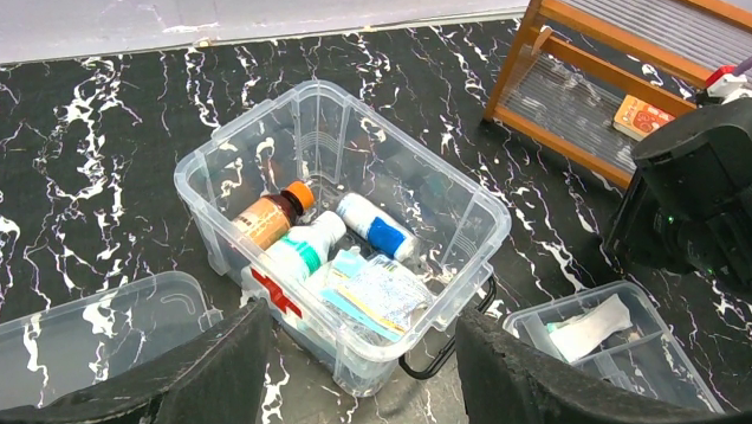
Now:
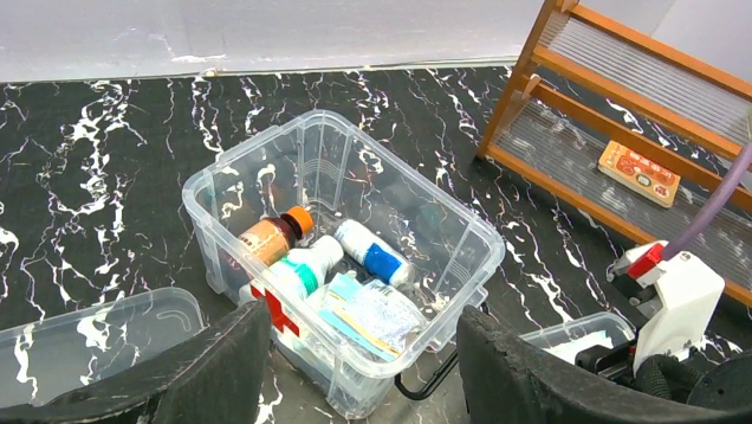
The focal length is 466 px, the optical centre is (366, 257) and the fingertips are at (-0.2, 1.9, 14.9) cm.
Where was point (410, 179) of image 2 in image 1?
[411, 150]
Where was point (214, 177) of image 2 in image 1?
[208, 156]
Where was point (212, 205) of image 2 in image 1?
[207, 186]
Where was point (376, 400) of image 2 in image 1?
[383, 378]
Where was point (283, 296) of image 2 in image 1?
[282, 282]
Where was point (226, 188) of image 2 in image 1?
[224, 166]
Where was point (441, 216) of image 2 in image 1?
[447, 185]
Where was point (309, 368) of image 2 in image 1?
[314, 348]
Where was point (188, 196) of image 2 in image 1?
[180, 179]
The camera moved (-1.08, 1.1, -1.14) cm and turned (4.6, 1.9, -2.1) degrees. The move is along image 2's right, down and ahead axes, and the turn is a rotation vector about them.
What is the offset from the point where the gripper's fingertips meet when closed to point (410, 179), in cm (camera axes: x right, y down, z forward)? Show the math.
Same point in image 1: (411, 150)
Lens distortion: small
With the camera's turn undone = (411, 150) rotated by (-4.6, -1.9, 2.1) degrees = (398, 190)
Parallax in x = 398 − 410 = -12 px
Pixels from centre = 398 − 366 = 32 px
Depth = (focal length × move right − pixels from centre × move ahead) ÷ parallax = (466 × (-1.08) − 32 × (-1.14)) ÷ (-12) = (-503.28 − (-36.48)) ÷ (-12) = -466.8 ÷ (-12) = 38.9 cm
Right of the camera = (x − centre x) × depth ÷ focal length = (410 − 366) × 38.9 ÷ 466 = 3.7 cm
Down from the camera = (y − centre y) × depth ÷ focal length = (179 − 257) × 38.9 ÷ 466 = -6.5 cm
Offset = (right, down, depth) − fingertips = (3.7, -6.5, 38.9) − (-0.2, 1.9, 14.9) = (3.9, -8.4, 24.0) cm
Would closing now pinch that exact spot? no
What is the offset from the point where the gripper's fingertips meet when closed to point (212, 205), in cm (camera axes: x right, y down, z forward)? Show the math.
Same point in image 1: (207, 186)
Lens distortion: small
With the camera's turn undone = (207, 186) rotated by (-4.6, -1.9, 2.1) degrees = (193, 217)
Parallax in x = 193 − 212 = -19 px
Pixels from centre = 193 − 366 = -173 px
Depth = (focal length × move right − pixels from centre × move ahead) ÷ parallax = (466 × (-1.08) − (-173) × (-1.14)) ÷ (-19) = (-503.28 − 197.22) ÷ (-19) = -700.5 ÷ (-19) = 36.9 cm
Right of the camera = (x − centre x) × depth ÷ focal length = (212 − 366) × 36.9 ÷ 466 = -12.2 cm
Down from the camera = (y − centre y) × depth ÷ focal length = (205 − 257) × 36.9 ÷ 466 = -4.1 cm
Offset = (right, down, depth) − fingertips = (-12.2, -4.1, 36.9) − (-0.2, 1.9, 14.9) = (-12.0, -6.0, 22.0) cm
Would closing now pinch that exact spot? no
